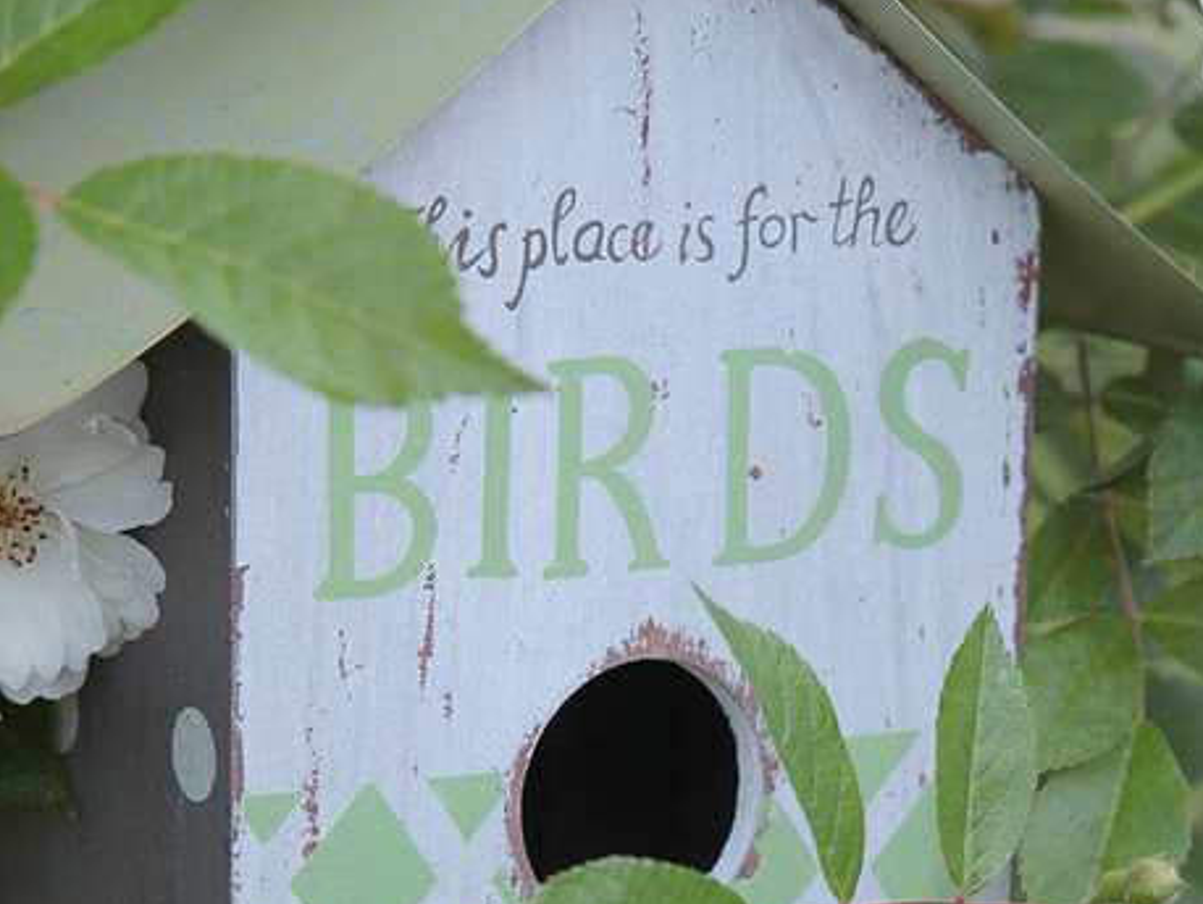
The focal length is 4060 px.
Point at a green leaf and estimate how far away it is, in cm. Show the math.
Location: (292, 269)
Endpoints: (90, 177), (529, 379)
Size in the image = √((529 − 90)² + (379 − 177)²) = 483 px
Actual size ≈ 4.5 cm
Depth = focal length × actual size / size in the image = 4060 × 4.5 / 483 = 37.8 cm
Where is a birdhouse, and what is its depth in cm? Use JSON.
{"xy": [508, 726], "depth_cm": 47.1}
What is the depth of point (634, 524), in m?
0.477
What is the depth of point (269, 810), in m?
0.456
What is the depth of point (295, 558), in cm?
45.3
